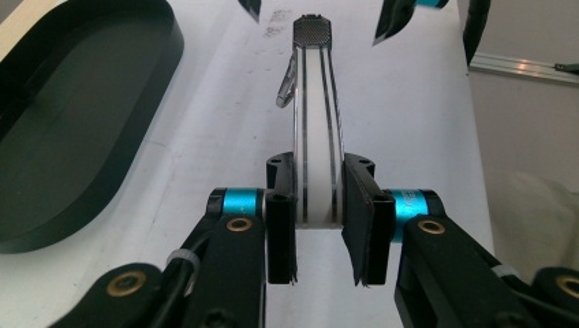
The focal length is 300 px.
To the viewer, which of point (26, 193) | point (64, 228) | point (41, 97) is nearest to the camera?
point (64, 228)

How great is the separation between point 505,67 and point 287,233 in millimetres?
1210

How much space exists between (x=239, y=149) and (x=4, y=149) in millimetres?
222

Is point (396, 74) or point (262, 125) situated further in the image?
point (396, 74)

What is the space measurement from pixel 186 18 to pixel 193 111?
144mm

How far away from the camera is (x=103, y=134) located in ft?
0.921

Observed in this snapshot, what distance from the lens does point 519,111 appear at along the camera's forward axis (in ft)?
2.994

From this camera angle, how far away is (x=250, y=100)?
0.295 m

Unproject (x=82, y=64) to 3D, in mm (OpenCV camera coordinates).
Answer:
(-230, -110, 326)

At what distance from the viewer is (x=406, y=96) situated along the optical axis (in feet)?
0.953

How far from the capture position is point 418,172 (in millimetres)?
251

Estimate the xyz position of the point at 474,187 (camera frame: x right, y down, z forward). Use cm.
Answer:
(15.2, 2.0, 24.3)

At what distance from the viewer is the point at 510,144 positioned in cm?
86.3

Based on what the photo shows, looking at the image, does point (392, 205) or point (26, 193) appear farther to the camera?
point (26, 193)

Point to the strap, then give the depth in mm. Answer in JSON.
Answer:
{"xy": [314, 130], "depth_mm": 91}

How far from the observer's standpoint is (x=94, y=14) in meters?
0.355

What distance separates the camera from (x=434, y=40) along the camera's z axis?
325mm

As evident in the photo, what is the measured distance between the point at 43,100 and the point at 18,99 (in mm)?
21
